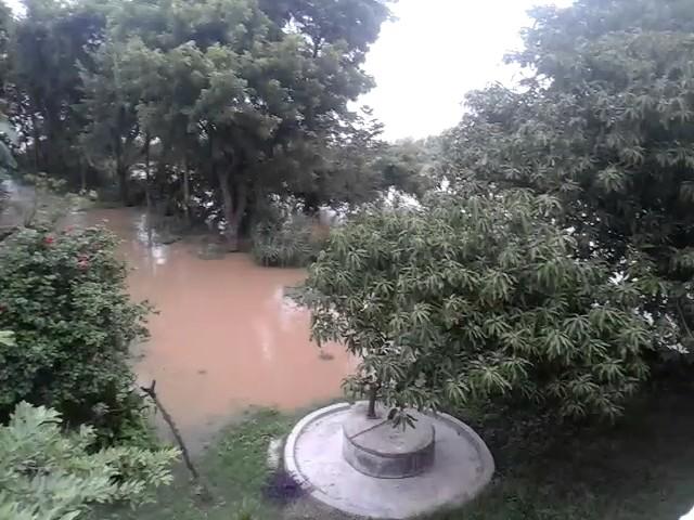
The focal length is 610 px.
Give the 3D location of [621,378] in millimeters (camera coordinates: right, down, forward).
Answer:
(1587, 686, 3504)

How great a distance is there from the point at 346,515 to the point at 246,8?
27.5 ft

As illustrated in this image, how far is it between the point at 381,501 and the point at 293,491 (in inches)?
26.3

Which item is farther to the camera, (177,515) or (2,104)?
(2,104)

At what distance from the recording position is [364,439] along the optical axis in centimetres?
469

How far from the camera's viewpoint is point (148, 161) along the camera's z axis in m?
14.1

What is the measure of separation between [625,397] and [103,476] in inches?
133

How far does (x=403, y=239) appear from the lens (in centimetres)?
388

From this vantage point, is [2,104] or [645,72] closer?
[645,72]

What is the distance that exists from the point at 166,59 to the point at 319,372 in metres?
5.78

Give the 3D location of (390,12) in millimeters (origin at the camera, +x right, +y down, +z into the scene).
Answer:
(888, -5008, 12266)

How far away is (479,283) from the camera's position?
11.5ft

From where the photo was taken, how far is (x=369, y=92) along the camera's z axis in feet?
38.0

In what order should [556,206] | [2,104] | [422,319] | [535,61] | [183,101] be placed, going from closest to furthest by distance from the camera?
[422,319], [556,206], [535,61], [183,101], [2,104]

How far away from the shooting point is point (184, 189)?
13141 millimetres

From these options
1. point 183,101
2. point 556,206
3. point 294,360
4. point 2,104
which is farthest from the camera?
point 2,104

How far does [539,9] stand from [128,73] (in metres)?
7.35

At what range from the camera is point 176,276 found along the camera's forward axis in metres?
10.2

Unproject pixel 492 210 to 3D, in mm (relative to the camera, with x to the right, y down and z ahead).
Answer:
(905, -306, 3766)

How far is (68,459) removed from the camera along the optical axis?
1853 millimetres

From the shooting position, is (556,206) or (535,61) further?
(535,61)

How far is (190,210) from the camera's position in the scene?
43.2 feet

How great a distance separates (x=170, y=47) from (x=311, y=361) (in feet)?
20.2
